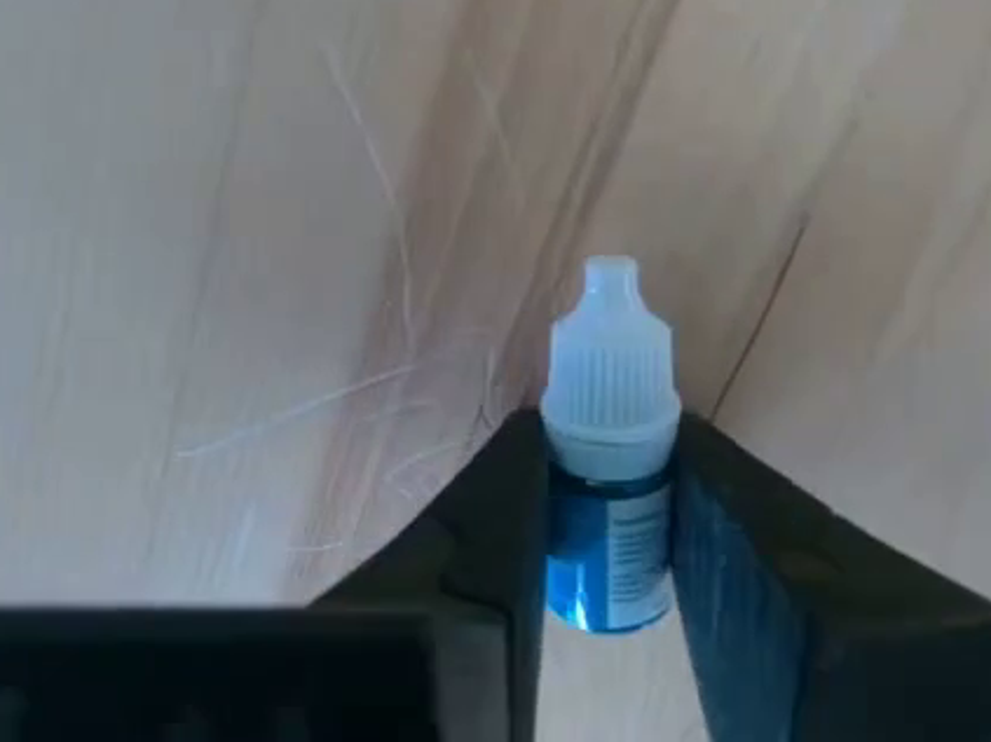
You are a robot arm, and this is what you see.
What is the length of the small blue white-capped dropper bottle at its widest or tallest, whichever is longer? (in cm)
4.7
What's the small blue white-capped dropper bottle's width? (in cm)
1.4
